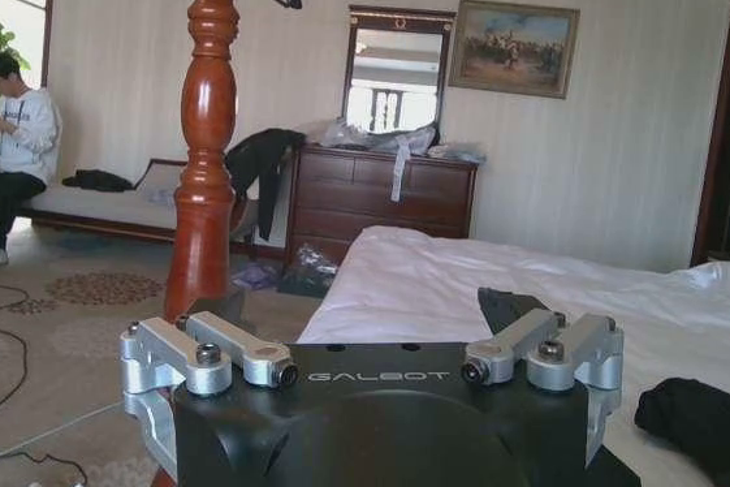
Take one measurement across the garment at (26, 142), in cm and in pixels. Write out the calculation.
Physical size ~ 52.4 cm
Edge pixels: (23, 171), (32, 90)
Size in pixels = sqrt((32 - 23)**2 + (171 - 90)**2) = 81 px
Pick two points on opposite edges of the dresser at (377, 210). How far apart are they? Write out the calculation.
Physical size ~ 113.3 cm
Edge pixels: (291, 203), (468, 219)
Size in pixels = sqrt((468 - 291)**2 + (219 - 203)**2) = 178 px
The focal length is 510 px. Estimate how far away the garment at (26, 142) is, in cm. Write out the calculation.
Distance from the camera = focal length * physical size / size in pixels = 510 * 52.4 / 81 = 329.9 cm
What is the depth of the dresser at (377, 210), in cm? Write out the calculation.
Distance from the camera = focal length * physical size / size in pixels = 510 * 113.3 / 178 = 324.6 cm
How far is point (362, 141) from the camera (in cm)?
331.8
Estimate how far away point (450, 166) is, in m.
3.184
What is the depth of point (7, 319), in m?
2.189
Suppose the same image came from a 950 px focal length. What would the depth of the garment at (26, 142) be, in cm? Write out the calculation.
Distance from the camera = focal length * physical size / size in pixels = 950 * 52.4 / 81 = 614.6 cm
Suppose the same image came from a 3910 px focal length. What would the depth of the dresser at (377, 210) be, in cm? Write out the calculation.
Distance from the camera = focal length * physical size / size in pixels = 3910 * 113.3 / 178 = 2488.8 cm
